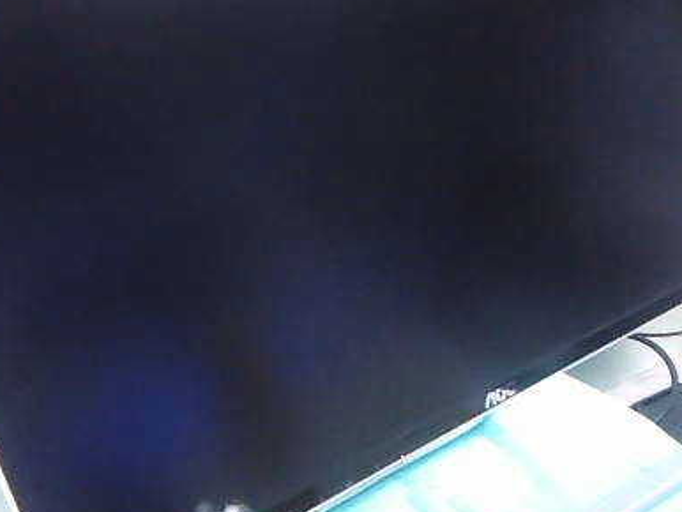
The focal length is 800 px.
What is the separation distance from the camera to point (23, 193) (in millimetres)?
326

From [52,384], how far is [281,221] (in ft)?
0.420

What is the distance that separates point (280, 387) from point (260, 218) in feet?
0.304

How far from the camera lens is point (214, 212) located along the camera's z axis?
37.0 centimetres

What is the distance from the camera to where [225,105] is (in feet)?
1.174

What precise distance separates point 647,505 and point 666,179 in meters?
0.203

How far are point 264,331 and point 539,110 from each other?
0.197 m

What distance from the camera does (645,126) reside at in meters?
0.495

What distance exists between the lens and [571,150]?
18.53 inches

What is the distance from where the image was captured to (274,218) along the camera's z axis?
387 millimetres

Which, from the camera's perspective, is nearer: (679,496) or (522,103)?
(522,103)

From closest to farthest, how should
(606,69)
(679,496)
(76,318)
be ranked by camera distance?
(76,318) → (606,69) → (679,496)

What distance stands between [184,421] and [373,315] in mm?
113

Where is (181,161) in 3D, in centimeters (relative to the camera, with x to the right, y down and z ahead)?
(-7.2, -4.2, 35.5)

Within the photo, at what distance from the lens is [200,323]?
38.4 cm

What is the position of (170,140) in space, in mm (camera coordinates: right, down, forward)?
(-76, -51, 350)

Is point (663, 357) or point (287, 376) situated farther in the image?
point (663, 357)

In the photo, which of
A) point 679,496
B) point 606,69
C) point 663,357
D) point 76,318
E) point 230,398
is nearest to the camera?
point 76,318

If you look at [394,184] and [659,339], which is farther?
[659,339]

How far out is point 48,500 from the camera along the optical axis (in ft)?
1.220

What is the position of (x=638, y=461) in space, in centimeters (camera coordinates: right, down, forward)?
(19.5, 13.5, 55.2)

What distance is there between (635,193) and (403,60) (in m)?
0.197

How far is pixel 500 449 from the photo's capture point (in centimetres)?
59.0
